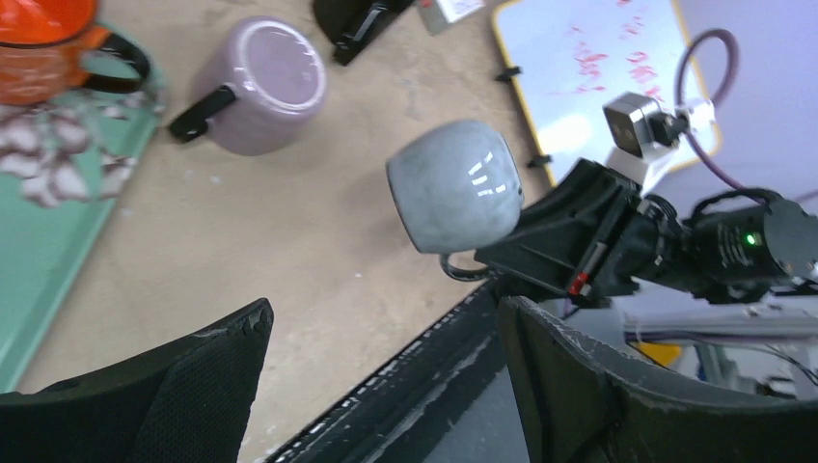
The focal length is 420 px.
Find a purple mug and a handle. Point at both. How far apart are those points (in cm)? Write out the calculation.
Purple mug: pixel (259, 86), depth ~ 29.6 cm
Handle: pixel (188, 125), depth ~ 29.8 cm
Difference across the image ~ 6.0 cm
Depth difference = 29.8 - 29.6 = 0.2 cm
Distance = sqrt(difference across the image**2 + depth difference**2) = sqrt(6.0**2 + 0.2**2) = 6.0 cm
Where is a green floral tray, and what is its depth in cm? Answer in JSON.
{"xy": [75, 139], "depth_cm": 28.4}
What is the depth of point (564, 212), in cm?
32.3
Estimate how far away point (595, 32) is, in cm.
65.8
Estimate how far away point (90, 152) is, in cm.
28.8
